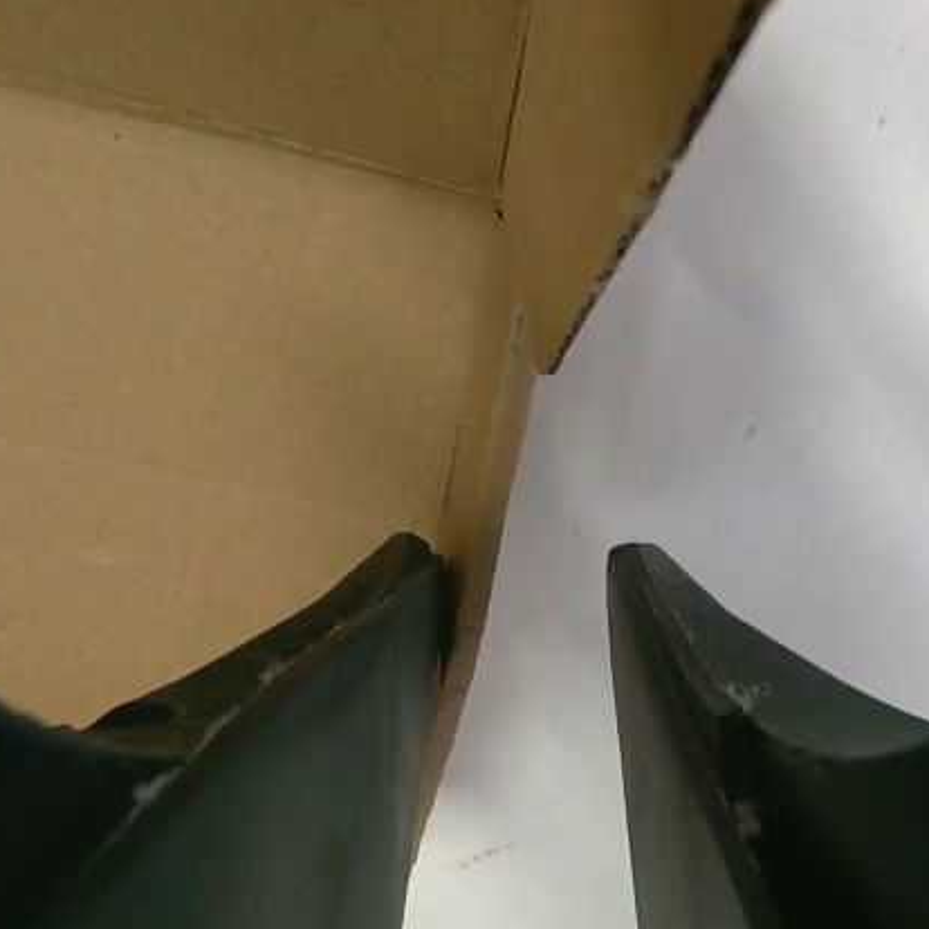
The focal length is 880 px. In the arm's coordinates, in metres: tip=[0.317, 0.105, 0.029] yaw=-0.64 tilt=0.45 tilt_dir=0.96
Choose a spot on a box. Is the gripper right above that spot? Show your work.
Box: pixel (234, 205)
Spot straight below the gripper: (527, 504)
Gap right in the picture ~ -0.046 m
Gap up in the picture ~ 0.055 m
Picture right, in the arm's axes = (cos(yaw), sin(yaw)) = (cos(-0.64), sin(-0.64)) = (0.802, -0.597)
Picture up, in the arm's axes = (-sin(yaw), cos(yaw)) = (0.597, 0.802)
Move = gap right * picture right + gap up * picture up = -0.046 * (0.802, -0.597) + 0.055 * (0.597, 0.802) = (-0.004, 0.072) m
Goal = tip + move = (0.317, 0.105) + (-0.004, 0.072) = (0.313, 0.177) m
Length of the move = sqrt((-0.004)**2 + 0.072**2) = 0.072 m
Lined up (within 0.02 m)? 0.072 >= 0.02, so no
